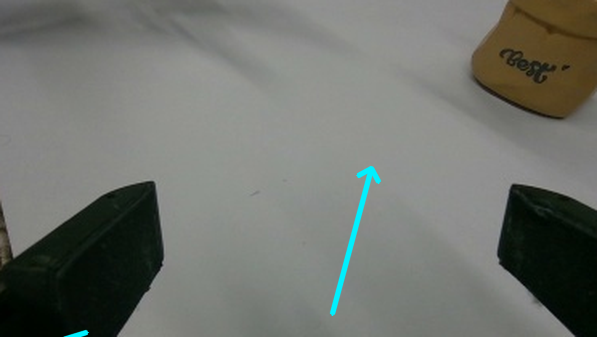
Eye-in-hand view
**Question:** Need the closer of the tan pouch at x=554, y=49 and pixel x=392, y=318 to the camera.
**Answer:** pixel x=392, y=318

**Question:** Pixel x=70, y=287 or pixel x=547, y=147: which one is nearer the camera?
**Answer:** pixel x=70, y=287

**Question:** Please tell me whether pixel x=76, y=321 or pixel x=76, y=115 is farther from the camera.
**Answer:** pixel x=76, y=115

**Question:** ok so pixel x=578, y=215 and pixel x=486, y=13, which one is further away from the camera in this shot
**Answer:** pixel x=486, y=13

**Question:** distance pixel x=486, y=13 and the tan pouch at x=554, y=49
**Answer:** about 15.1 cm

